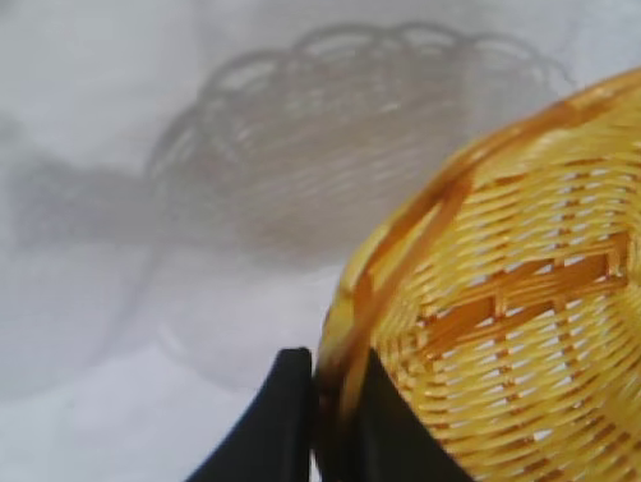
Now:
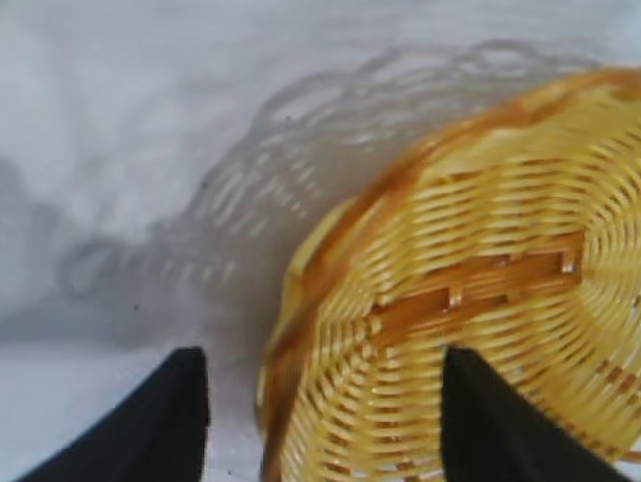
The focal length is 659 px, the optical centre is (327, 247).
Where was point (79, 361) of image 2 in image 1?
[94, 330]
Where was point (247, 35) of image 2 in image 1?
[159, 68]
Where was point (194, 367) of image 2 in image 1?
on the gripper
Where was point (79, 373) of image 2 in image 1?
[97, 339]
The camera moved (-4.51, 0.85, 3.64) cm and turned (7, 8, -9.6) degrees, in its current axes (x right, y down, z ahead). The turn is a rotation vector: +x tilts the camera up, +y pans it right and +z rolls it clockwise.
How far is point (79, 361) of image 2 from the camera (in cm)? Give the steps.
Match in image 1: (94, 330)
Lens distortion: small
Corrected for the turn = (94, 330) rotated by (-7, -8, 9.6) degrees = (-40, 369)
Shift in x = -40 − 79 = -119 px
Pixels from centre = -40 − 327 = -367 px
Depth = (focal length × move right − pixels from centre × move ahead) ÷ shift = (659 × (-4.51) − (-367) × 3.64) ÷ (-119) = (-2972.09 − (-1335.88)) ÷ (-119) = -1636.21 ÷ (-119) = 13.7 cm
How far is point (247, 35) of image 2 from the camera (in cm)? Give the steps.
Match in image 1: (159, 68)
Lens distortion: small
Corrected for the turn = (159, 68) rotated by (-7, -8, 9.6) degrees = (90, 113)
Shift in x = 90 − 247 = -157 px
Pixels from centre = 90 − 327 = -237 px
Depth = (focal length × move right − pixels from centre × move ahead) ÷ shift = (659 × (-4.51) − (-237) × 3.64) ÷ (-157) = (-2972.09 − (-862.68)) ÷ (-157) = -2109.41 ÷ (-157) = 13.4 cm
